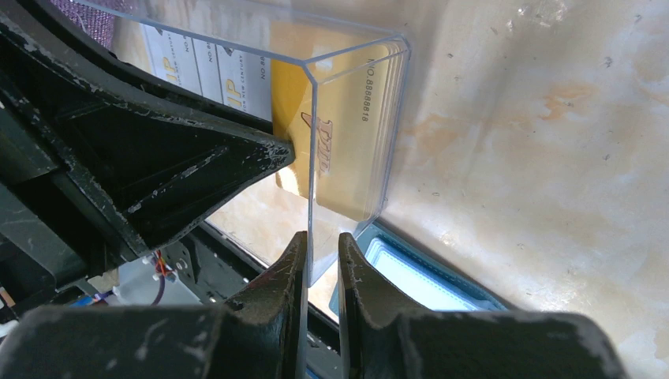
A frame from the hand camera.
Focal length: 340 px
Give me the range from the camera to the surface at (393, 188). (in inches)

6.8 in

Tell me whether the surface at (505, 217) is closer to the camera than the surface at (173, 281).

Yes

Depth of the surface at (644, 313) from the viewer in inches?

5.0 in

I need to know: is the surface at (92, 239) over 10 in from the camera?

No

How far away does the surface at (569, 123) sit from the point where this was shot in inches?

4.5 in

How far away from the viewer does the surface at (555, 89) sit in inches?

4.4 in

